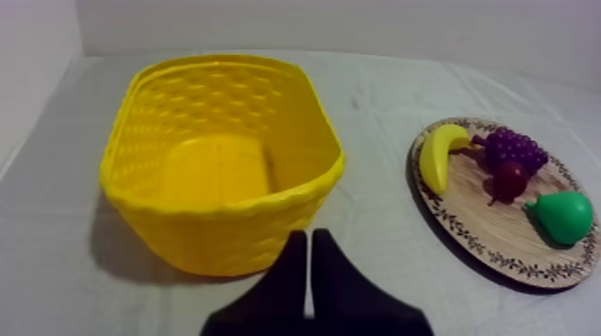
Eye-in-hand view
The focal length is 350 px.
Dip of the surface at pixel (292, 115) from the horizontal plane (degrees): 73
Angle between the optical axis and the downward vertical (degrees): 47
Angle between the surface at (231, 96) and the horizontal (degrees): 84
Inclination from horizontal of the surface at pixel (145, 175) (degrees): 77
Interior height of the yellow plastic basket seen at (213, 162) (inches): 4.5
